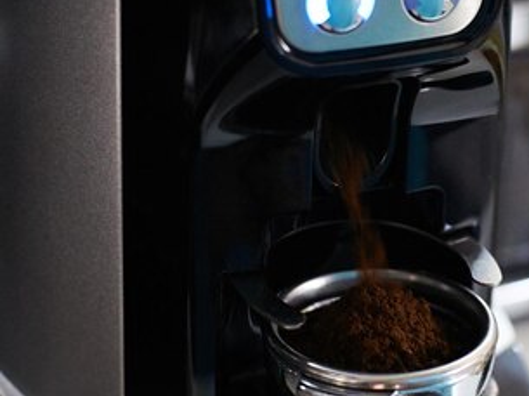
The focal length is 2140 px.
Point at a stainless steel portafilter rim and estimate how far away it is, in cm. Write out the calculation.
Pixel: (391, 381)
Opposite edges: (269, 337), (496, 334)
Size in the image = sqrt((496 - 269)^2 + (337 - 334)^2) = 227 px
Physical size ≈ 7.3 cm
Depth = focal length * physical size / size in the image = 2140 * 7.3 / 227 = 68.8 cm
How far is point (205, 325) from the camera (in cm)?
70.3
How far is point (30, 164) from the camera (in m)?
0.742
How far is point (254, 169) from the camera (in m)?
0.690
